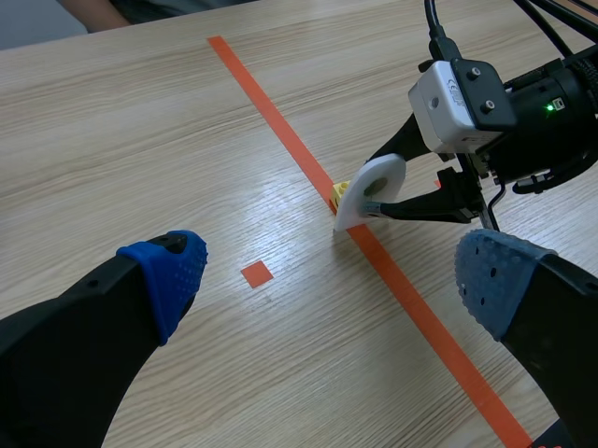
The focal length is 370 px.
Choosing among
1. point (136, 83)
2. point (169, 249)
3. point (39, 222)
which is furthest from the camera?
point (136, 83)

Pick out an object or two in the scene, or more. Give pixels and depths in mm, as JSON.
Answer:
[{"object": "disc", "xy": [371, 189], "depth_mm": 296}]

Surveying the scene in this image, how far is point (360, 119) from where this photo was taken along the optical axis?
0.42m

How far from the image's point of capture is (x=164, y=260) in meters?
0.09

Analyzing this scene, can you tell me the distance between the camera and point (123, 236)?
31.2cm

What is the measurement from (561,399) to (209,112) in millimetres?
395

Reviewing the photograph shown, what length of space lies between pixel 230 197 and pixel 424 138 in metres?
0.19

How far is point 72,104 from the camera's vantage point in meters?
0.39

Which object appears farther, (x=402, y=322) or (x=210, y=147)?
(x=210, y=147)

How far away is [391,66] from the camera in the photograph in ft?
1.57

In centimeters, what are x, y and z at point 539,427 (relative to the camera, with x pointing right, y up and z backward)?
(17.1, -14.2, -26.1)

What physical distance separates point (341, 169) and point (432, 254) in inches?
4.82

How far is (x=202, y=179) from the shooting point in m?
0.35

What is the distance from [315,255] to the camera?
319 millimetres

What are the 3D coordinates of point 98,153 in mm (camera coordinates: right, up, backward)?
(-199, 76, -356)

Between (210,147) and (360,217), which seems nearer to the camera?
(360,217)

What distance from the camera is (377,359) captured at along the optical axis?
0.28 meters

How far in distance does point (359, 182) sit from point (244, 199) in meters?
0.12
